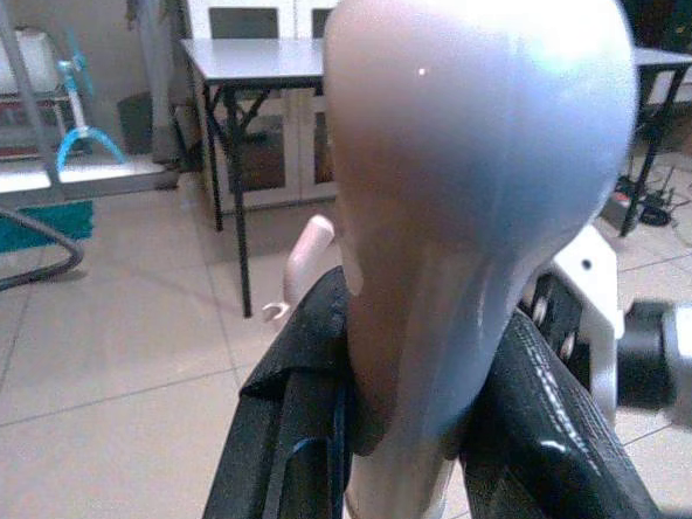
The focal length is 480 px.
Relative to the surface at <324, 365>, how far back does the surface at <603, 267> sit? [inches]
5
Relative to the surface at <483, 419>, how far back does the surface at <600, 324> sit? [inches]
5
Relative to the surface at <540, 92>, how far back does the surface at <606, 337> sit? [inches]
6
Please report the distance between the lens and the surface at <611, 320>. [inches]
8
